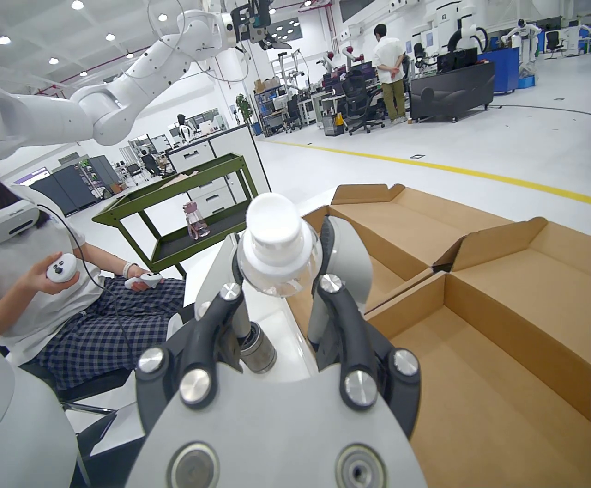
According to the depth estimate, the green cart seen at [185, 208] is 128 centimetres from the camera.
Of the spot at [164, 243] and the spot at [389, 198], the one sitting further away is the spot at [164, 243].
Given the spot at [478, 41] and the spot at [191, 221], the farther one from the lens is the spot at [478, 41].
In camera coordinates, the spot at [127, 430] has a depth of 56 centimetres.
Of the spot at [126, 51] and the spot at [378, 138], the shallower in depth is the spot at [378, 138].
